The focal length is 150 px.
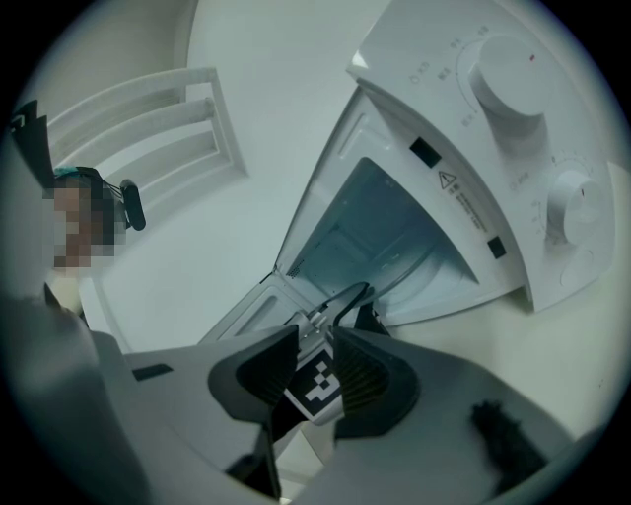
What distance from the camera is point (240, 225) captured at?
1.990 ft

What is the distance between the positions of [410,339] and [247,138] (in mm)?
906

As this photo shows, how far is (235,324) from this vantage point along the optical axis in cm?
23.7

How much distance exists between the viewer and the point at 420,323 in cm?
20.1

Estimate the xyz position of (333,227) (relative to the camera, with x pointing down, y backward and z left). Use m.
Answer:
(-0.086, -0.458, -0.043)

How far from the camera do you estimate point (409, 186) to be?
0.335ft

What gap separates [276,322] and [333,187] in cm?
26.7

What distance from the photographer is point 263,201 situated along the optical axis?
2.317ft

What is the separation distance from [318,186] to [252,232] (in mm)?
557

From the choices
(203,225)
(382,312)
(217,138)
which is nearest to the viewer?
(382,312)

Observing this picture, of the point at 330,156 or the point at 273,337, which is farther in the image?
the point at 330,156

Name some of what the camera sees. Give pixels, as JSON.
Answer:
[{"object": "white slatted chair", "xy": [148, 118]}]

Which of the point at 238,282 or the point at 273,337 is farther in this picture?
the point at 238,282

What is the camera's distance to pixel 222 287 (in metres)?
0.48

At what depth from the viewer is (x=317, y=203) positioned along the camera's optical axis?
158 mm

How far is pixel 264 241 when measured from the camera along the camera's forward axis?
2.038 ft

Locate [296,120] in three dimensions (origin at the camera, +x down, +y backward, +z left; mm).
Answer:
(-453, -399, 80)

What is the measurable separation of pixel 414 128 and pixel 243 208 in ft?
2.39
